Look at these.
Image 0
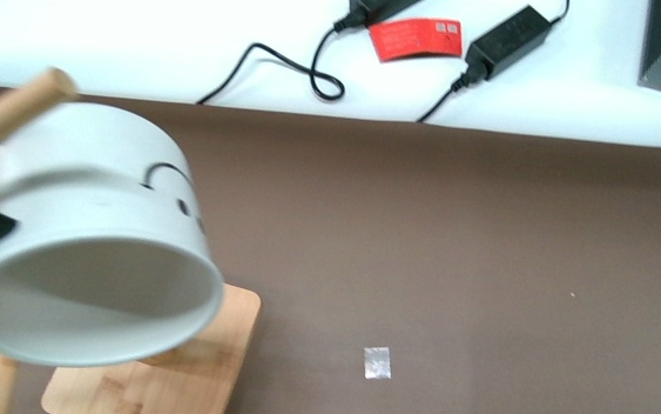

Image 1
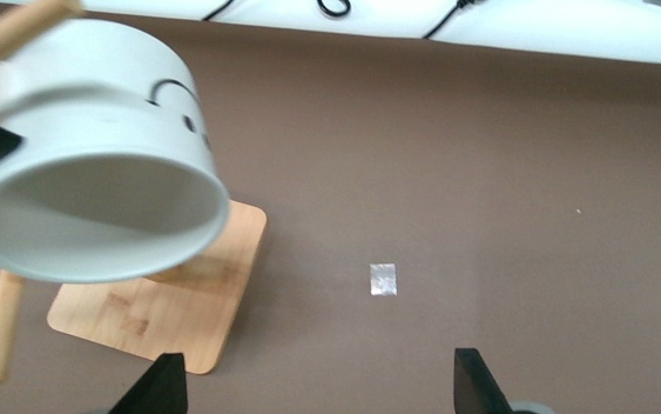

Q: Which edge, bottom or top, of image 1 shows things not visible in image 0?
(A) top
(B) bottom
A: B
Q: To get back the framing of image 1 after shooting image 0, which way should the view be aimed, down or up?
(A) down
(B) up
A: A
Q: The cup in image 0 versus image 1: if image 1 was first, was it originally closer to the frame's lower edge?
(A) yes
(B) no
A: B
